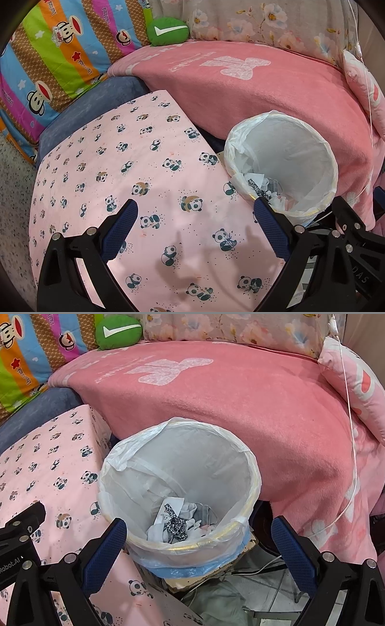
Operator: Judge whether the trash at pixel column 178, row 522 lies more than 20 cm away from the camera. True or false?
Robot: true
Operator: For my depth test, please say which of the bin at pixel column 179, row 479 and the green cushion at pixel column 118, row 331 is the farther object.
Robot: the green cushion
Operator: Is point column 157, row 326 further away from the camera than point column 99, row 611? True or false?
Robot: true
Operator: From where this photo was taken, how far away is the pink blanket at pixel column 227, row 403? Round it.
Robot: 35 cm
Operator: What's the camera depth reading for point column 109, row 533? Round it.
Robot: 9 cm
